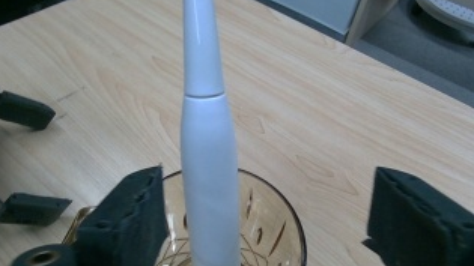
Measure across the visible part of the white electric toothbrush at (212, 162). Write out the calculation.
Real size ≈ 2.1 cm
Edges: (183, 165), (237, 160)
Size in pixels = √((237 − 183)² + (165 − 160)²) = 54 px
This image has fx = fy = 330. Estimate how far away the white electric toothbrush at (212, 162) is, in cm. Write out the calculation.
Depth = focal length × real size ÷ size in pixels = 330 × 2.1 ÷ 54 = 12.8 cm
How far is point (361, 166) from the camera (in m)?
0.288
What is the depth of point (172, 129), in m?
0.292
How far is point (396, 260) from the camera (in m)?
0.087
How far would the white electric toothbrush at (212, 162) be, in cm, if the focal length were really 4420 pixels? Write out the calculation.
Depth = focal length × real size ÷ size in pixels = 4420 × 2.1 ÷ 54 = 171.9 cm
